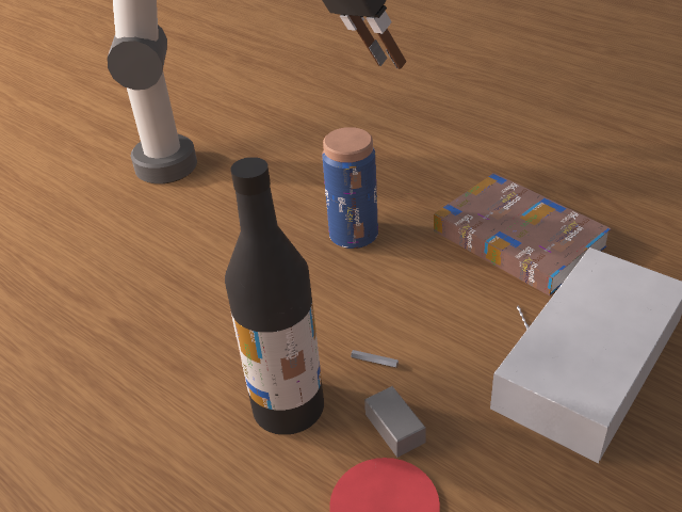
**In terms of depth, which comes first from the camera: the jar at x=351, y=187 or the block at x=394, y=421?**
the block

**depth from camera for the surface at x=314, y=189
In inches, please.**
43.8 inches

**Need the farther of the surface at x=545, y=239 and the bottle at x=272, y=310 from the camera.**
the surface at x=545, y=239

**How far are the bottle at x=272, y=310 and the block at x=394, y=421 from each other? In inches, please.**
7.2 inches

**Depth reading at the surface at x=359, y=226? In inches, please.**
38.4 inches

